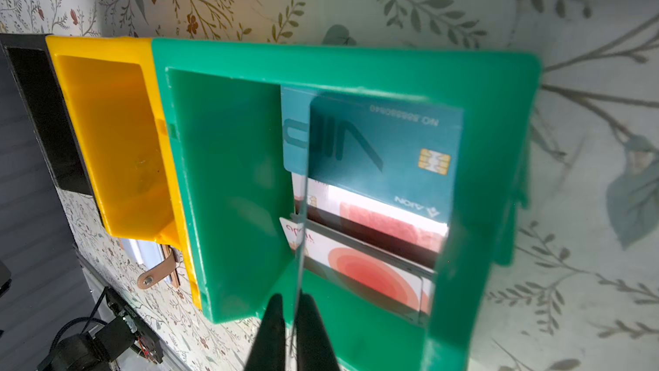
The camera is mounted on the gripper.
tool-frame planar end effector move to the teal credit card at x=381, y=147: Right 3.9 centimetres, up 2.6 centimetres
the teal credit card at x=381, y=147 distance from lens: 13.6 centimetres
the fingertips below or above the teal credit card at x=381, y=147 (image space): Below
